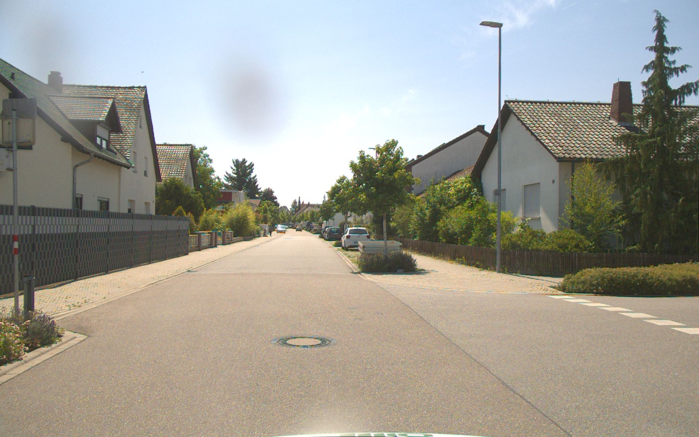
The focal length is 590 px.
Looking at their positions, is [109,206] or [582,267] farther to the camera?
[109,206]

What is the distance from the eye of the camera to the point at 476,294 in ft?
46.9

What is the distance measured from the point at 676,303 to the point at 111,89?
1258 inches

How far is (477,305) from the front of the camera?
11.9m

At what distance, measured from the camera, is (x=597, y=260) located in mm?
18040

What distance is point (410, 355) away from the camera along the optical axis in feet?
23.5

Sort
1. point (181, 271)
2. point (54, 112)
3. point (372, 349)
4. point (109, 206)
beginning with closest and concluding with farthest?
point (372, 349), point (181, 271), point (54, 112), point (109, 206)

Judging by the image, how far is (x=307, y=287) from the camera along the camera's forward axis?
49.7ft

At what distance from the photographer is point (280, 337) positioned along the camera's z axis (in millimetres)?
8249

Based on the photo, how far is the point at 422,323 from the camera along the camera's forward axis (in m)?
9.64

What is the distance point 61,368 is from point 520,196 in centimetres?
2197

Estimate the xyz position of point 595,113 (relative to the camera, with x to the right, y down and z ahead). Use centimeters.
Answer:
(1054, -425, 2583)

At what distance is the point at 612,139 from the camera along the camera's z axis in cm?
1930

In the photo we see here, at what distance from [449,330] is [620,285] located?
23.9 ft

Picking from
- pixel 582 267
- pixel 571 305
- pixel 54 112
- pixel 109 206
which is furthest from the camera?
pixel 109 206

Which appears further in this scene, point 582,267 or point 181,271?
point 181,271

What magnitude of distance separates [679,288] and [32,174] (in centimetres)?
2300

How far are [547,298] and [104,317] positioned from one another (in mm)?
9543

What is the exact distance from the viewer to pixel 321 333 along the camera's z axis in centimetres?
856

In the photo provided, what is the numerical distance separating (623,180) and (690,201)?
215cm

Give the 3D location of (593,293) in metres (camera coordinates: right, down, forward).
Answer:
(5.82, 1.83, 14.36)

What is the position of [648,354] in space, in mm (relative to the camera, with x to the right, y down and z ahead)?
(3772, 1701, 7547)

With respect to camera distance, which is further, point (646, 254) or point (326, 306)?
point (646, 254)
